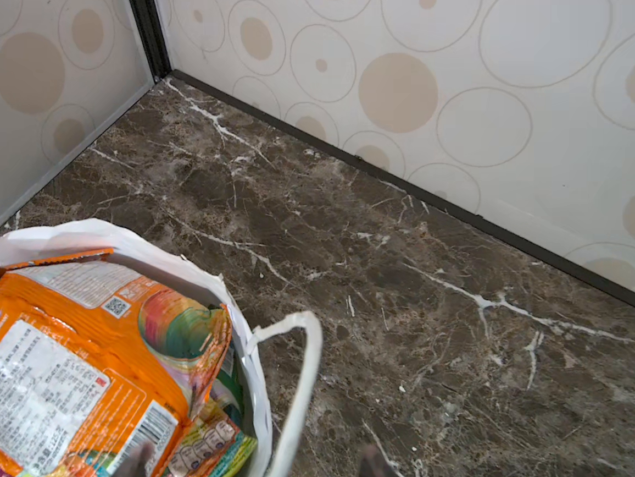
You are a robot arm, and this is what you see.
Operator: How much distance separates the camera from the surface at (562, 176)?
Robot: 50.0 cm
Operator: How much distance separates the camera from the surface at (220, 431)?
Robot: 19.6 cm
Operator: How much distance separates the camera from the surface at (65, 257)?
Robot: 20.2 cm
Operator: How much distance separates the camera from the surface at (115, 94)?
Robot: 63.6 cm
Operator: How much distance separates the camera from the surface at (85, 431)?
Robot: 15.0 cm
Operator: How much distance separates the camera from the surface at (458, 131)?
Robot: 52.1 cm
